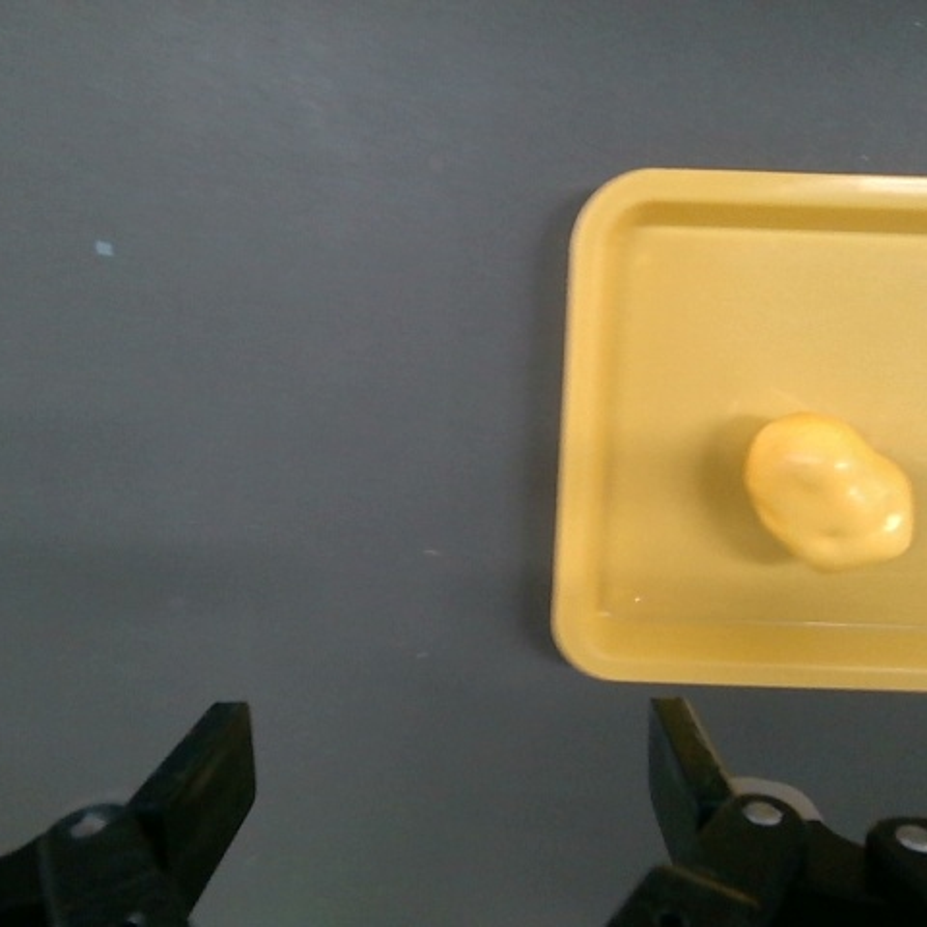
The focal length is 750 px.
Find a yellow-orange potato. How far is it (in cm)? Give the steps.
Position in the image: (827, 491)
Opposite edges: (755, 435), (900, 555)
Size in the image = √((900 − 755)² + (555 − 435)²) = 188 px
Physical size ≈ 8.9 cm
Distance from the camera = focal length × physical size ÷ size in the image = 750 × 8.9 ÷ 188 = 35.5 cm
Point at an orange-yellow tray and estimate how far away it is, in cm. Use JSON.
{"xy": [580, 445], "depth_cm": 37.8}
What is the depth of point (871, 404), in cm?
39.3
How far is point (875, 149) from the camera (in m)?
0.36
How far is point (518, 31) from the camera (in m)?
0.35
